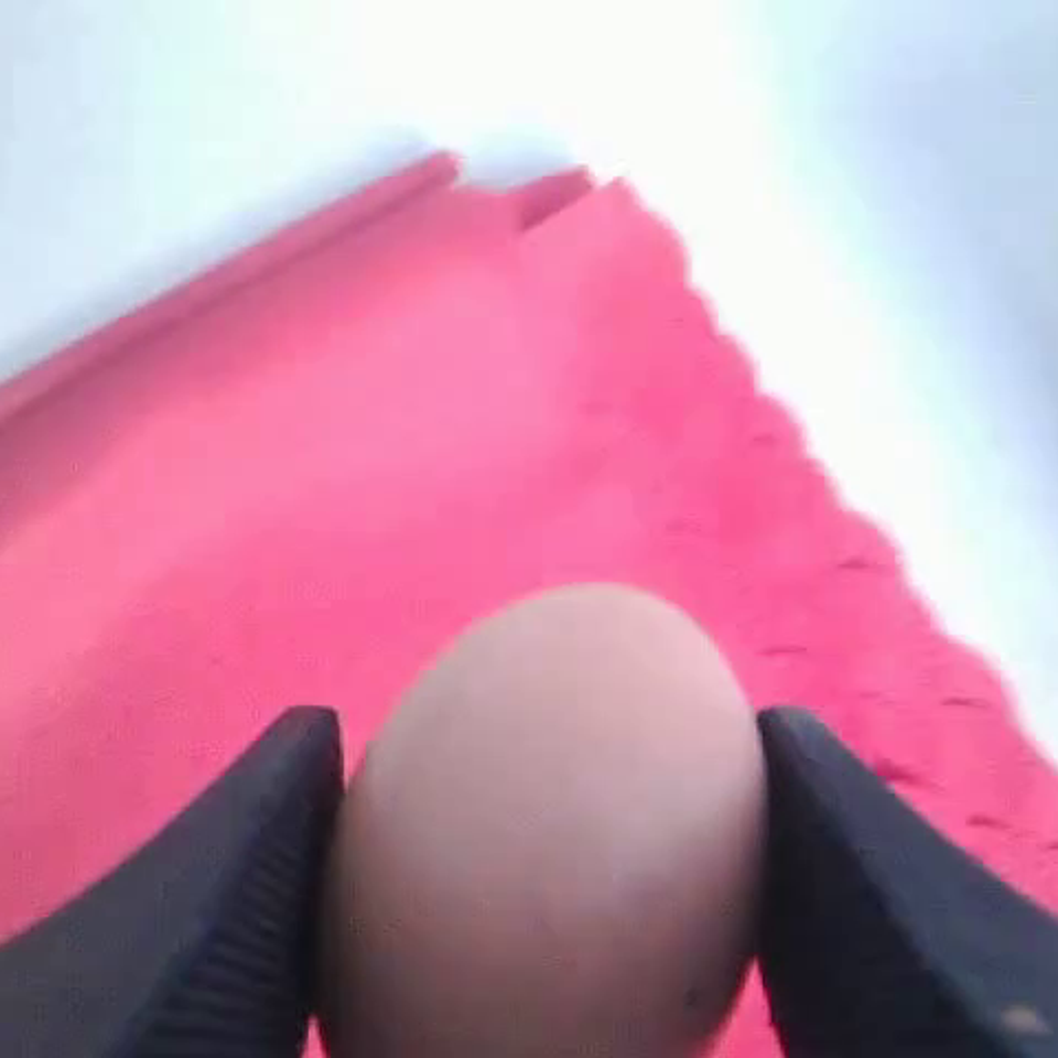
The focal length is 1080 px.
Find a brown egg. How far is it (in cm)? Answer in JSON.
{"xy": [549, 849], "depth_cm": 8.9}
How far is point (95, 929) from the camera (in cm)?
7.5
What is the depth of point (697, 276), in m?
0.305
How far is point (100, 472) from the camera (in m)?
0.256
